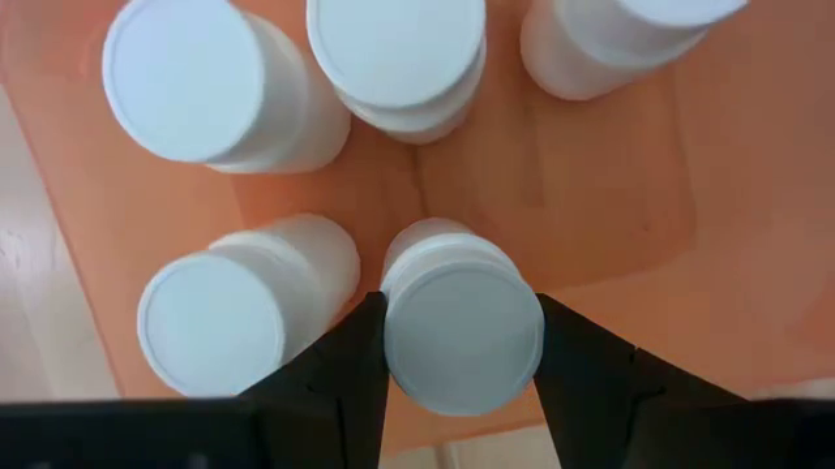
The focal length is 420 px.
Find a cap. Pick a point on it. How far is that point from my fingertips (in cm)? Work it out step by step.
Where the fingertips would meet: at (460, 312), depth: about 11.0 cm
Cap: at (395, 46), depth: about 8.3 cm
Forward = object depth - fingertip depth = 8.3 - 11.0 = -2.7 cm
Right of the fingertips: about -1.5 cm
Down from the fingertips: about -5.7 cm
Distance = sqrt(forward^2 + right^2 + down^2) = sqrt((-2.7)^2 + (-1.5)^2 + (-5.7)^2) = 6.5 cm
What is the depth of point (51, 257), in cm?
17.4
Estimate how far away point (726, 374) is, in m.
0.16
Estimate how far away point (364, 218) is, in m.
0.16
